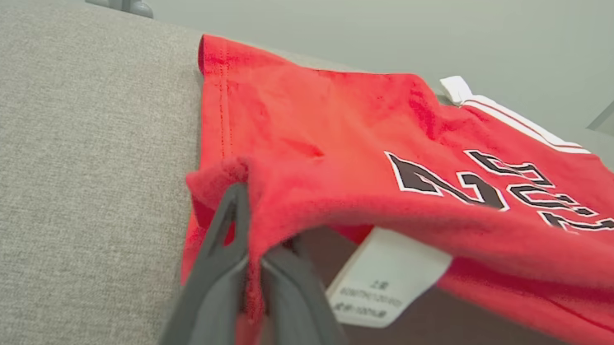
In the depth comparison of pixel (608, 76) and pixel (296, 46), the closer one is pixel (296, 46).
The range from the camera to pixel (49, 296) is 6 inches.
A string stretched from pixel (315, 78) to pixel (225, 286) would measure 10 inches.
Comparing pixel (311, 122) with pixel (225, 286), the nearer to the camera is pixel (225, 286).
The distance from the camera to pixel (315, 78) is 13 inches.
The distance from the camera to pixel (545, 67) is 32 inches.
